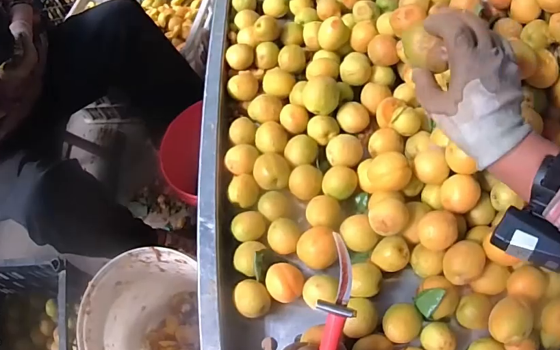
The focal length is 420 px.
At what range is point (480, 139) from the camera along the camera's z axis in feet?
1.040

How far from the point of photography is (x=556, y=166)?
11.04 inches

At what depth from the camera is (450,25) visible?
1.008ft

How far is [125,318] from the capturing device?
0.747 m

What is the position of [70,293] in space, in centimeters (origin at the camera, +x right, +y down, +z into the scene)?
(-41.5, 24.4, 73.3)

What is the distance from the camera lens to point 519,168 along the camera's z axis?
0.306 metres

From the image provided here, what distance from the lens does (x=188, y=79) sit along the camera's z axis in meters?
0.996

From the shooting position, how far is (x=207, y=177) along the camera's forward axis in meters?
0.545

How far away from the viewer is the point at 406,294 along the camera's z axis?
477 millimetres

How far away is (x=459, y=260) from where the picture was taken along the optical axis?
409 mm

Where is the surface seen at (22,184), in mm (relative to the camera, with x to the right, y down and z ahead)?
(-406, 31, 570)

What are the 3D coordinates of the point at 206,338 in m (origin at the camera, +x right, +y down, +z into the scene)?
(-0.086, 0.184, 0.442)
